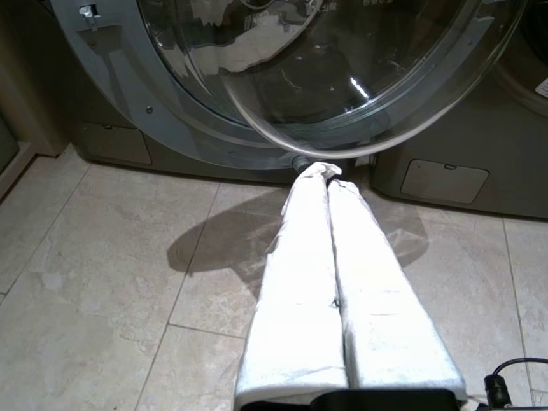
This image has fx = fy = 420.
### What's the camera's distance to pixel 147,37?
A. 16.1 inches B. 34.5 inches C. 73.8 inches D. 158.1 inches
A

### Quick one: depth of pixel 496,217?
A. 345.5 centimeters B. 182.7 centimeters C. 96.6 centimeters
C

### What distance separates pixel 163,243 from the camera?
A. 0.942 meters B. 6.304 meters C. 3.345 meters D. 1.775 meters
A

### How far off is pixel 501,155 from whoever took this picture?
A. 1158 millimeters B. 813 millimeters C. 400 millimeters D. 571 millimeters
B

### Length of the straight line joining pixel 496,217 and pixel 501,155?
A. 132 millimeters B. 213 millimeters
B

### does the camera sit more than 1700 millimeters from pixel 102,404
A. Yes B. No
B

